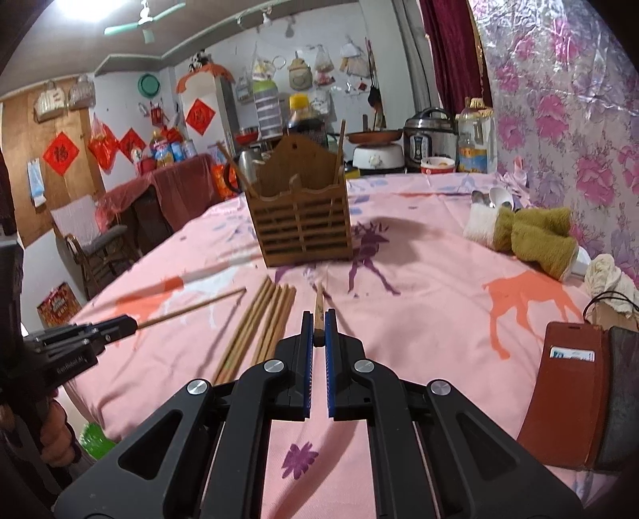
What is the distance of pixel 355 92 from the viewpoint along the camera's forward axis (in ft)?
6.83

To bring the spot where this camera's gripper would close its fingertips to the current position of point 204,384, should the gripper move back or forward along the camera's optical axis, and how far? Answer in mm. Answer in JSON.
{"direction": "back", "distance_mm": 67}

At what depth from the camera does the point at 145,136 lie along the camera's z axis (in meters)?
2.13

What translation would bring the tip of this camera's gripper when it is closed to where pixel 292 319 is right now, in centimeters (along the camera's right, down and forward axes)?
(-3.3, 3.8, 15.0)

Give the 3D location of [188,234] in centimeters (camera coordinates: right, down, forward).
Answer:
(-37.9, -6.0, 63.5)

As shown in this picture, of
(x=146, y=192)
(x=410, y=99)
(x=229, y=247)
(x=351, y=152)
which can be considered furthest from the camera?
(x=410, y=99)

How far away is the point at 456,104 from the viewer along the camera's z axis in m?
0.82

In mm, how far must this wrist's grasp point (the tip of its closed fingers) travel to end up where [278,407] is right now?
69

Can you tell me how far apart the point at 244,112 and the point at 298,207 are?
2.67m

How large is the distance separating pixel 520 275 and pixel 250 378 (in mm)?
332

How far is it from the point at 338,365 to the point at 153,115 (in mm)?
3432

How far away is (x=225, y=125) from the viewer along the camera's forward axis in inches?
87.22

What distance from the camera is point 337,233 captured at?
360 mm

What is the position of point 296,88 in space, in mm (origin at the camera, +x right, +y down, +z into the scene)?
(-242, -1736, 2121)

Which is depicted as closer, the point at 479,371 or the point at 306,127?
the point at 479,371

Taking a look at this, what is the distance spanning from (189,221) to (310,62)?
6.540 feet

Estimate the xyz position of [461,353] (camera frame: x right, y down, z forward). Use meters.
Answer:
(0.130, 0.090, 0.186)

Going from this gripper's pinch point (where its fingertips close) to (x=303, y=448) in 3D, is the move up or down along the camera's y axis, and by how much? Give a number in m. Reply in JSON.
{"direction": "down", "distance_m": 0.104}

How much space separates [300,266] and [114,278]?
2.29m

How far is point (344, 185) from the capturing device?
1.051 feet

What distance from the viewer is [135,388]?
7.55 inches

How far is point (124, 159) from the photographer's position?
1.90m

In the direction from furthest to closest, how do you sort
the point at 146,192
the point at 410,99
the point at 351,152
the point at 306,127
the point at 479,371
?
the point at 410,99 → the point at 146,192 → the point at 351,152 → the point at 306,127 → the point at 479,371

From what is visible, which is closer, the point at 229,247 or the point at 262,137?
the point at 229,247

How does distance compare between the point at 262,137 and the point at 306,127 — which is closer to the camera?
the point at 306,127

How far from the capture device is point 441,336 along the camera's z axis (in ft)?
0.69

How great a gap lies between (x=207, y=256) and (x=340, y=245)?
278 mm
